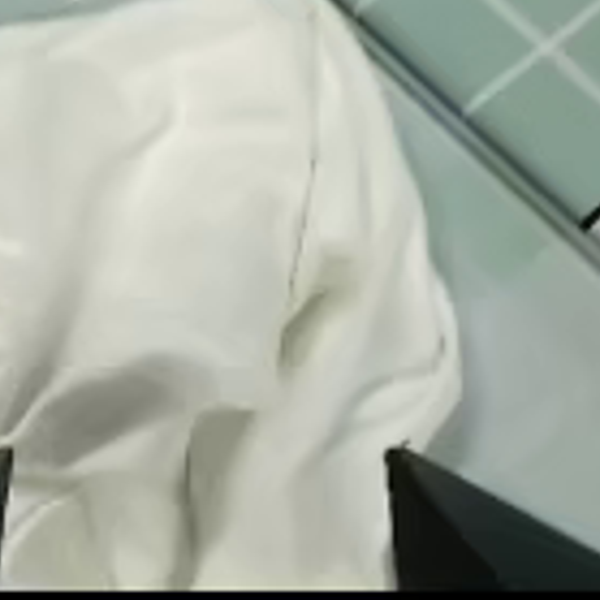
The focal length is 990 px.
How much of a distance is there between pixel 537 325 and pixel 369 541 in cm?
8.5

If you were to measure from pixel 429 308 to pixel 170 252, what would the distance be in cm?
8.6

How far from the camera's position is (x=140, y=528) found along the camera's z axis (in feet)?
1.040

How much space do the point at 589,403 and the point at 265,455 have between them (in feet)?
0.326

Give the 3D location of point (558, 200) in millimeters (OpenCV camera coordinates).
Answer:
(82, -32, 326)

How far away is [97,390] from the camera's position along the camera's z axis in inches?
12.47

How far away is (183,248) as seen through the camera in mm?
329

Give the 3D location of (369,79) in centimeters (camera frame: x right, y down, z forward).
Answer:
(2.3, -7.4, 33.5)

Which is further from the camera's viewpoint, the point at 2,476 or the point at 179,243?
the point at 179,243

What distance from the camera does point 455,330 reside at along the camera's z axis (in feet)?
1.048

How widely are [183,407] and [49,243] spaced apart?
2.82 inches

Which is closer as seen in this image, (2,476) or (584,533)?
(2,476)

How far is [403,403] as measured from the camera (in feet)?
1.039

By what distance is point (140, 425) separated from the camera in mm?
318

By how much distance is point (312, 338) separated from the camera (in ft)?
1.056

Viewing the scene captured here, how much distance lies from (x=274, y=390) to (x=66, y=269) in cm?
8.0

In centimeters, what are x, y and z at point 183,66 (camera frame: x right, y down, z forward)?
(-4.0, -8.1, 34.0)

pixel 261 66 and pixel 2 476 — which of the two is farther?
pixel 261 66

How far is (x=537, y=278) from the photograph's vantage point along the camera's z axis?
321 millimetres

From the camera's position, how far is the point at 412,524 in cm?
18.3

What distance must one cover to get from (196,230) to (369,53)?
8.6cm
